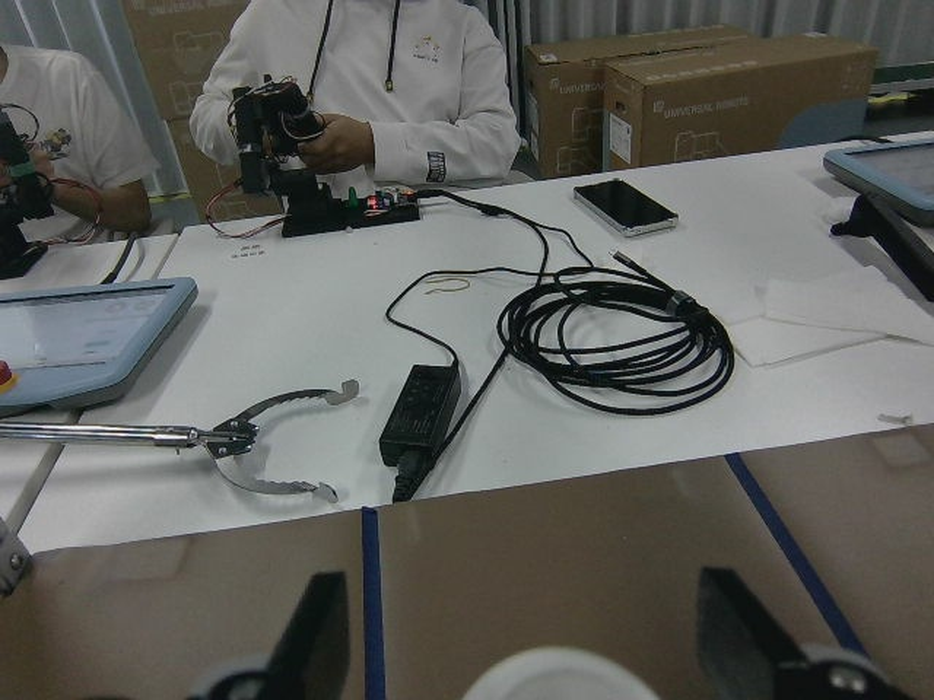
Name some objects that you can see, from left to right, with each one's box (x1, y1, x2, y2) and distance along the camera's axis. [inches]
blue-gray tablet: [0, 279, 197, 417], 28.0 in
metal grabber tool: [0, 379, 359, 503], 23.2 in
black plastic stand: [0, 222, 48, 280], 37.5 in
black plastic stand: [270, 169, 420, 238], 37.9 in
black power adapter: [379, 365, 461, 502], 22.1 in
coiled black cable: [498, 254, 734, 416], 25.3 in
smartphone: [574, 179, 679, 236], 35.7 in
blue-gray tablet: [823, 139, 934, 226], 34.4 in

